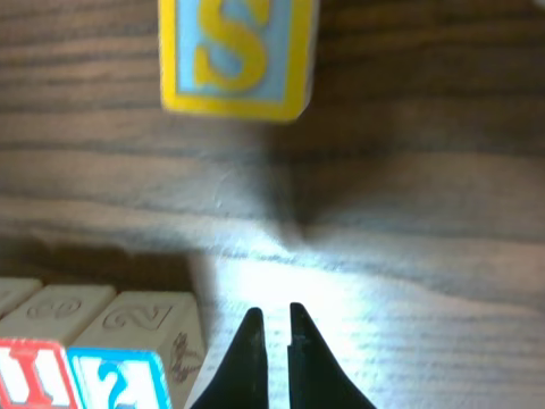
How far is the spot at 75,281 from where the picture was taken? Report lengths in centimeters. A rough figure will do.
13 cm
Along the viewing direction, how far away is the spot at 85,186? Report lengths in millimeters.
121 mm
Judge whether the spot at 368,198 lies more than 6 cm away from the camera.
yes
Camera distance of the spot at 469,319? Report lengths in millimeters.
116 mm
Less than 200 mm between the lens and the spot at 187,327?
yes
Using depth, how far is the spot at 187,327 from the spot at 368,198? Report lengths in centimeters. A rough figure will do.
7 cm
